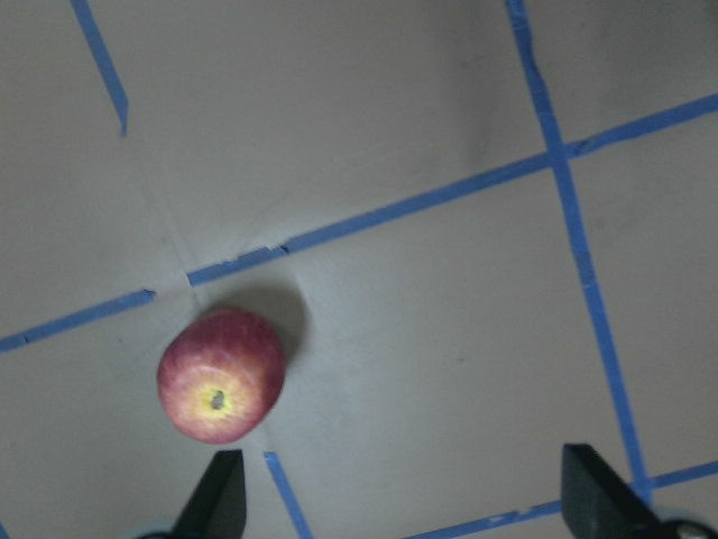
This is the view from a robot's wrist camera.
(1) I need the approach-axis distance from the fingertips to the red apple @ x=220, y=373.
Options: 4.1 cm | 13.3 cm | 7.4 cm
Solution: 13.3 cm
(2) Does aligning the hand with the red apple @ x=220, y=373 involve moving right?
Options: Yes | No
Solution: No
